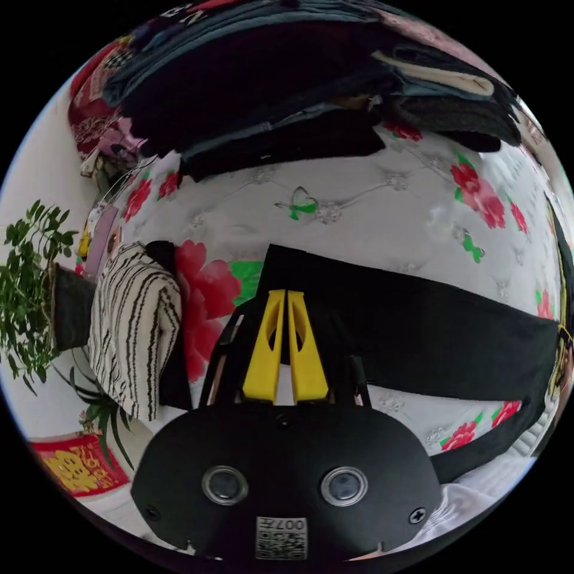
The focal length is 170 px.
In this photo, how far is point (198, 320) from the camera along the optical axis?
17.1 cm

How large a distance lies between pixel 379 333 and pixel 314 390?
0.322ft

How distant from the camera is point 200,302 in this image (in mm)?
173

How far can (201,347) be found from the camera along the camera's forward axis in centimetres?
16.8

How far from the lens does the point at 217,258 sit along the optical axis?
0.174m

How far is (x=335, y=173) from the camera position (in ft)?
0.525

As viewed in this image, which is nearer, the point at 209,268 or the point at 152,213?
the point at 209,268

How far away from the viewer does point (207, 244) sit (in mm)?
179

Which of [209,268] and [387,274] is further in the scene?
[209,268]

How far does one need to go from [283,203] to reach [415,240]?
144 mm

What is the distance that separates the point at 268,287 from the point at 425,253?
0.532ft

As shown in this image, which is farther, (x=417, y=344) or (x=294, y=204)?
(x=294, y=204)

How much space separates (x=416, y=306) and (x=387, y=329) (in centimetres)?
3.5

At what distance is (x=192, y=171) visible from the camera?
178mm

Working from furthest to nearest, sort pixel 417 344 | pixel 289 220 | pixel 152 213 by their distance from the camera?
1. pixel 152 213
2. pixel 289 220
3. pixel 417 344

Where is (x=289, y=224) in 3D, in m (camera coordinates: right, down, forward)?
(0.000, -0.067, 0.163)

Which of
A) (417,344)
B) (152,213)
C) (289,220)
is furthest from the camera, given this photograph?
(152,213)

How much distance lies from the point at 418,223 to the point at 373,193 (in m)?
0.058

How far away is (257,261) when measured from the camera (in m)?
0.164

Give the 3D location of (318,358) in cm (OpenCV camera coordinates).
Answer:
(1.4, 3.1, 7.4)

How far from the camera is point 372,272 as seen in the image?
14.0 cm

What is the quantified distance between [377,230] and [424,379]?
15.4cm

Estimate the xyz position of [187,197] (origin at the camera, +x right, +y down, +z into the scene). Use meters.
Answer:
(-0.151, -0.140, 0.199)
